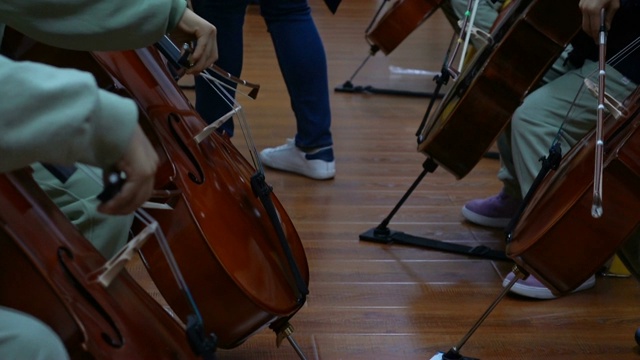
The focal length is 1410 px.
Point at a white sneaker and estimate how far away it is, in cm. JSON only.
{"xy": [301, 160], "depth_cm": 491.7}
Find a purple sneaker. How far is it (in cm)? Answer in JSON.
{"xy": [539, 288], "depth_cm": 402.0}
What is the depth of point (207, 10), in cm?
457.7
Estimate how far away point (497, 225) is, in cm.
452.0
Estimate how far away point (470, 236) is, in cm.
446.0
